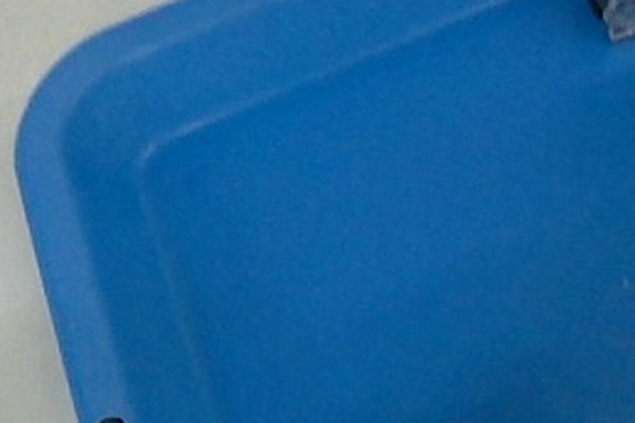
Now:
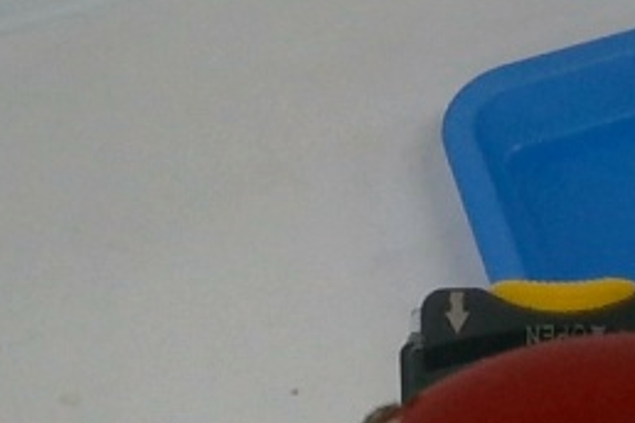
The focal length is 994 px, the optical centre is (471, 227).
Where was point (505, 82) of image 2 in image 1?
[112, 53]
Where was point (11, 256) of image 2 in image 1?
out of view
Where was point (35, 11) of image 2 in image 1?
out of view
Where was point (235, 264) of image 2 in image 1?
out of view
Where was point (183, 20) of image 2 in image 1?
out of view
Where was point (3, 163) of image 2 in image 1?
out of view
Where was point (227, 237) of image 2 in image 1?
out of view
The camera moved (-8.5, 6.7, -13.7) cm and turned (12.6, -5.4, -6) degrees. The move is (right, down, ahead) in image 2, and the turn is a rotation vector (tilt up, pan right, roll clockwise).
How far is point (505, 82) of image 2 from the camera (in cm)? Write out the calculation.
In image 1: (112, 53)
Lens distortion: small
Without the rotation = (112, 53) rotated by (-12.6, 5.4, 6) degrees = (228, 245)
Disparity in x = 228 - 505 = -277 px
Pixels from centre = 228 - 471 = -243 px
Depth = (focal length · move right - pixels from centre · move ahead) / disparity = (994 · (-8.5) - (-243) · (-13.7)) / (-277) = (-8449 - 3329.1) / (-277) = -11778.1 / (-277) = 42.5 cm
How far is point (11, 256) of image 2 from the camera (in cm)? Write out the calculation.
In image 1: out of view, so can't triangulate
Depth ≈ 44.5 cm
